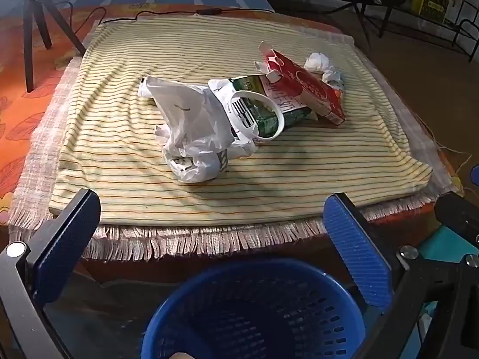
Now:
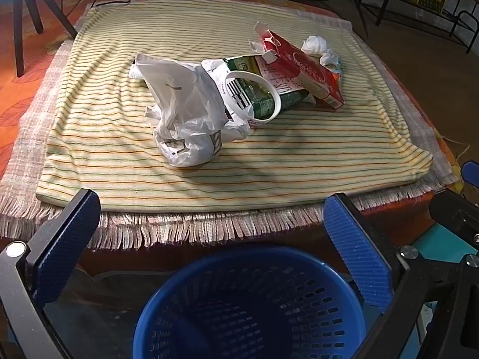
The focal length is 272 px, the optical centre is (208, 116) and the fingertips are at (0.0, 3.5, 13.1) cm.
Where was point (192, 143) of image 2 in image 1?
[200, 160]
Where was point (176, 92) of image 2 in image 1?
[185, 113]
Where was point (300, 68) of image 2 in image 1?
[303, 86]
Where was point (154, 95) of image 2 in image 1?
[163, 114]
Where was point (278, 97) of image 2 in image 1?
[281, 115]
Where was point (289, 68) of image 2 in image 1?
[292, 87]
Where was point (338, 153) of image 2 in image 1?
[340, 168]
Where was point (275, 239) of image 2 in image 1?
[278, 251]
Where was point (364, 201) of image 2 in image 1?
[364, 214]
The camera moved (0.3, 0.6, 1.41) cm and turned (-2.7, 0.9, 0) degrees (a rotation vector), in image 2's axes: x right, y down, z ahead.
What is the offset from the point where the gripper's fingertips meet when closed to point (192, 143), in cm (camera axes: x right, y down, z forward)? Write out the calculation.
In image 1: (200, 160)
Lens distortion: small
Without the rotation = (200, 160) rotated by (2.7, -0.9, 0) degrees = (196, 147)
Disparity in x = 196 - 192 = 4 px, too small to triangulate
Depth by eye ≈ 25.6 cm
Right of the camera = (x - centre x) × depth / focal length = (192 - 208) × 25.6 / 272 = -1.5 cm
Down from the camera = (y - centre y) × depth / focal length = (143 - 116) × 25.6 / 272 = 2.5 cm
Offset = (right, down, depth) - fingertips = (-1.5, 2.5, 25.6) - (0.0, 3.5, 13.1) = (-1.5, -1.0, 12.5) cm
Would closing now pinch that exact spot? no
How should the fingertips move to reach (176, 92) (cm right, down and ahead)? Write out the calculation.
In image 1: (185, 113)
Lens distortion: small
Without the rotation = (185, 113) rotated by (2.7, -0.9, 0) degrees = (181, 100)
Disparity in y = 100 - 92 = 8 px, too small to triangulate
Depth by eye ≈ 23.8 cm
Right of the camera = (x - centre x) × depth / focal length = (176 - 208) × 23.8 / 272 = -2.8 cm
Down from the camera = (y - centre y) × depth / focal length = (92 - 116) × 23.8 / 272 = -2.1 cm
Offset = (right, down, depth) - fingertips = (-2.8, -2.1, 23.8) - (0.0, 3.5, 13.1) = (-2.8, -5.6, 10.7) cm
Would closing now pinch that exact spot? no
